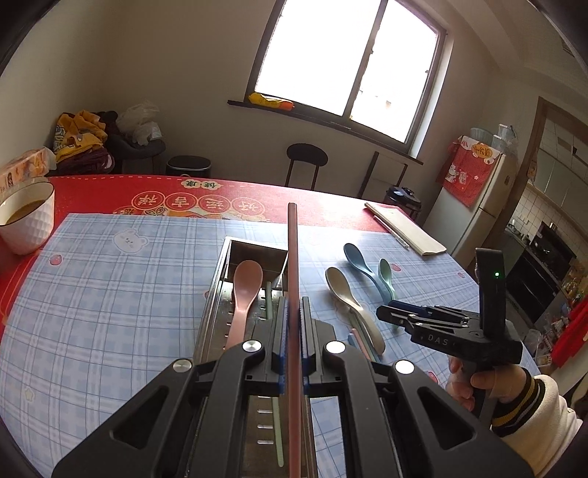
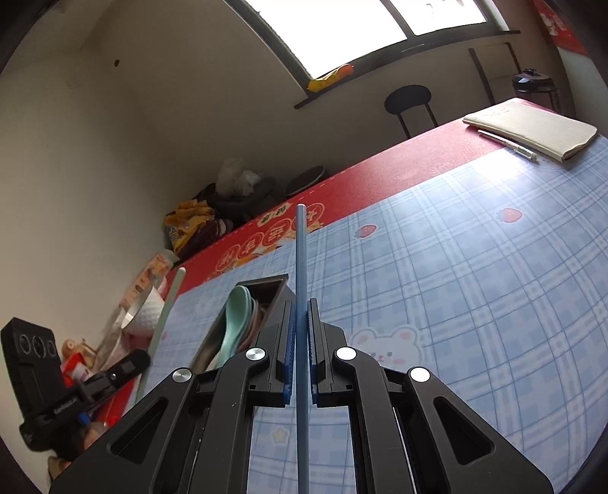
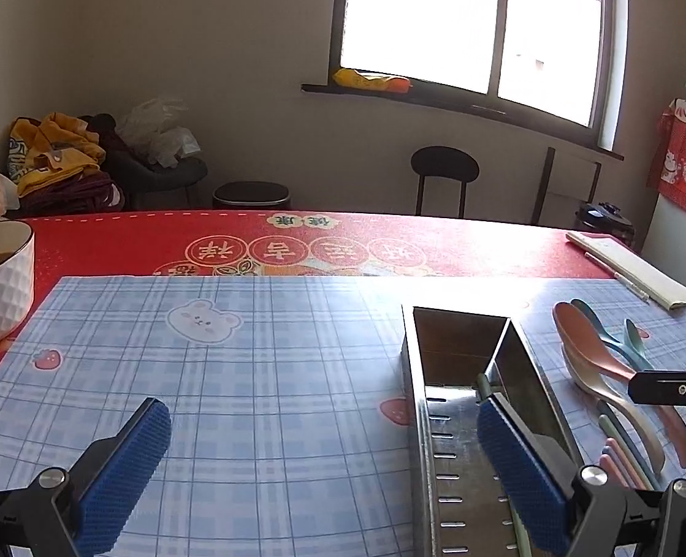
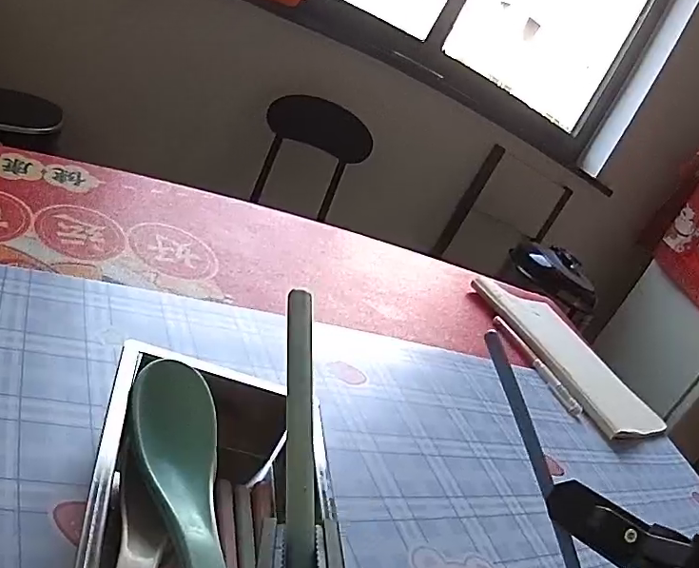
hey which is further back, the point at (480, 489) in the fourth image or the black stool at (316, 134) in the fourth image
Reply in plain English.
The black stool at (316, 134) in the fourth image is deeper.
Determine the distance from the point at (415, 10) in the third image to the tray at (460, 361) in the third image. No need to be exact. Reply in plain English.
141 cm or so.
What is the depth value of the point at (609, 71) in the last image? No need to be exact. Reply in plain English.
About 177 cm.
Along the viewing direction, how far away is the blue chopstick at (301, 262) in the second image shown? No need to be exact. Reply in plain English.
Around 15 cm.
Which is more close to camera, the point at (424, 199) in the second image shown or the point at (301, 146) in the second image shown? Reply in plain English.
It looks like the point at (424, 199) in the second image shown is nearer.
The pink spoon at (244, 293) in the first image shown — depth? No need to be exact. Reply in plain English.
Looks like 26 cm.
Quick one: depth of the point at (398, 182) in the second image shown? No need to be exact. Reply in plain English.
Depth: 33 cm.
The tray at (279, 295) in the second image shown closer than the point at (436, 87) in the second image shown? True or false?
True.
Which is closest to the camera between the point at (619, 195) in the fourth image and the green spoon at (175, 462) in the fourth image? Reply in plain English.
That's the green spoon at (175, 462) in the fourth image.
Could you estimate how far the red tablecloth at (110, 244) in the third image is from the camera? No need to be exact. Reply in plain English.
Approximately 41 cm.
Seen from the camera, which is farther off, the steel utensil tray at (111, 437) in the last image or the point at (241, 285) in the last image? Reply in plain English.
I think the point at (241, 285) in the last image.
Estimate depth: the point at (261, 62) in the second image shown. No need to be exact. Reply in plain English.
89 cm or so.
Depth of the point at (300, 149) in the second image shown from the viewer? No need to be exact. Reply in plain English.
The camera is 115 cm from the point at (300, 149) in the second image shown.
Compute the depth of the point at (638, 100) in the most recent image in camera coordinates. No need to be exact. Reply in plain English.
About 172 cm.
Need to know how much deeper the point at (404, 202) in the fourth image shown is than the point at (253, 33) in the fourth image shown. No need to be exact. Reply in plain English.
Something like 41 cm.
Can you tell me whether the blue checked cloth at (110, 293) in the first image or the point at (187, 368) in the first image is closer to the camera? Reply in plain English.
The point at (187, 368) in the first image.
